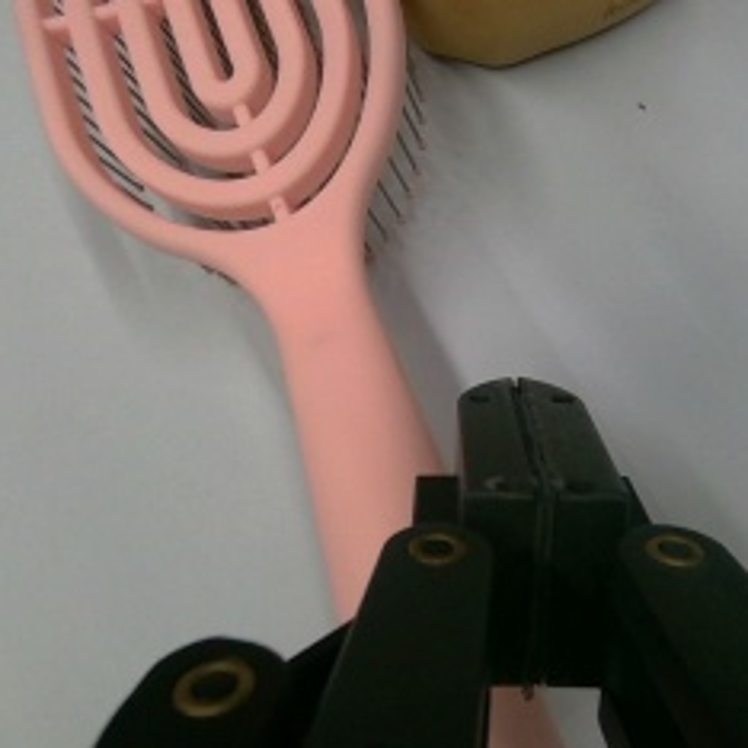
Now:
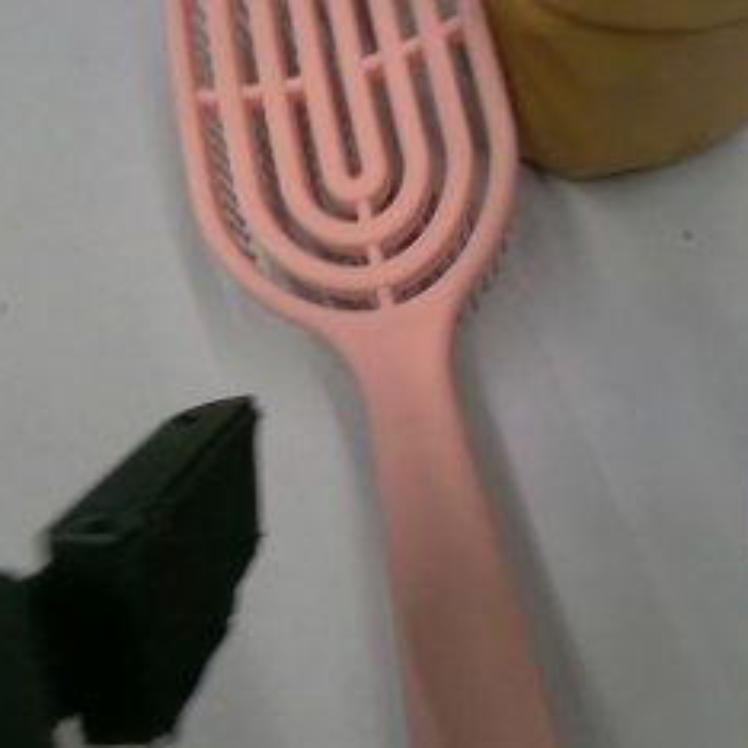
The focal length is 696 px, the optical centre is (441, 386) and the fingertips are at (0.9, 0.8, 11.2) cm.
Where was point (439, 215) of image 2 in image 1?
[323, 102]
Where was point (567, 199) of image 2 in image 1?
[493, 89]
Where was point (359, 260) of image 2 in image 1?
[246, 172]
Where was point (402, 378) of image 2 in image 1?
[307, 292]
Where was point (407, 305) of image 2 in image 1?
[305, 210]
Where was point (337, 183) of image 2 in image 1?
[208, 90]
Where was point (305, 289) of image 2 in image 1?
[194, 217]
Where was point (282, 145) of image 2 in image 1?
[143, 59]
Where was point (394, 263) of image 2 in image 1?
[283, 165]
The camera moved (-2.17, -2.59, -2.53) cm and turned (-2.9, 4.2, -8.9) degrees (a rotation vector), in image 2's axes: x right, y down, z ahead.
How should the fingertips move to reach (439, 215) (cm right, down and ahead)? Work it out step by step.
Same point in image 1: (323, 102)
Lens distortion: small
With the camera's turn undone = (323, 102) rotated by (2.9, -4.2, 8.9) degrees = (317, 36)
Shift in y = 36 - 215 = -179 px
Pixels from centre = 36 - 386 = -350 px
Depth = (focal length · move down - pixels from centre · move ahead) / shift = (696 · (-2.59) - (-350) · (-2.53)) / (-179) = (-1802.64 - 885.5) / (-179) = -2688.14 / (-179) = 15.0 cm
Right of the camera = (x - centre x) · depth / focal length = (439 - 441) · 15.0 / 696 = 0.0 cm
Down from the camera = (y - centre y) · depth / focal length = (215 - 386) · 15.0 / 696 = -3.7 cm
Offset = (right, down, depth) - fingertips = (0.0, -3.7, 15.0) - (0.9, 0.8, 11.2) = (-0.9, -4.5, 3.8) cm
Would closing now pinch that exact spot? no
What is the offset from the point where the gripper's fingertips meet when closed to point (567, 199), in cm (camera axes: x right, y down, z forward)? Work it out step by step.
Same point in image 1: (493, 89)
Lens distortion: small
With the camera's turn undone = (493, 89) rotated by (2.9, -4.2, 8.9) degrees = (492, 56)
Shift in y = 56 - 199 = -143 px
Pixels from centre = 56 - 386 = -330 px
Depth = (focal length · move down - pixels from centre · move ahead) / shift = (696 · (-2.59) - (-330) · (-2.53)) / (-143) = (-1802.64 - 834.9) / (-143) = -2637.54 / (-143) = 18.4 cm
Right of the camera = (x - centre x) · depth / focal length = (567 - 441) · 18.4 / 696 = 3.3 cm
Down from the camera = (y - centre y) · depth / focal length = (199 - 386) · 18.4 / 696 = -4.9 cm
Offset = (right, down, depth) - fingertips = (3.3, -4.9, 18.4) - (0.9, 0.8, 11.2) = (2.4, -5.7, 7.2) cm
Would closing now pinch that exact spot? no
